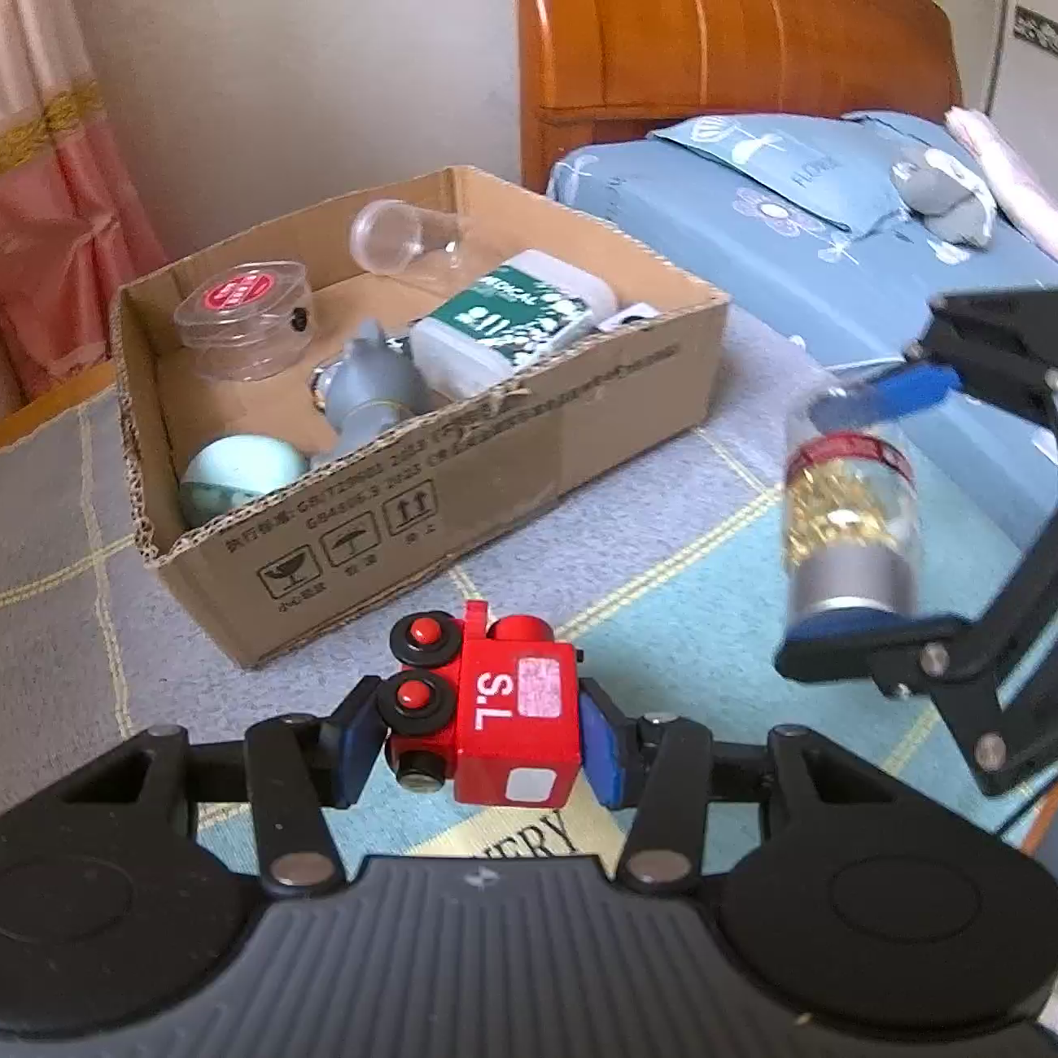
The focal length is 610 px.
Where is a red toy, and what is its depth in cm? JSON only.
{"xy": [480, 706], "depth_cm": 13.3}
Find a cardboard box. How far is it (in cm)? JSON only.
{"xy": [317, 553], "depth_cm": 19.8}
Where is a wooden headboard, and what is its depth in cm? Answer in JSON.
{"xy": [607, 72], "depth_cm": 77.8}
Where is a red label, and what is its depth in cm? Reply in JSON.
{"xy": [236, 291], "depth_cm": 30.3}
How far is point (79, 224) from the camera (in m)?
0.507
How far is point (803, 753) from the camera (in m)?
0.083
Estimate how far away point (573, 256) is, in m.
0.311
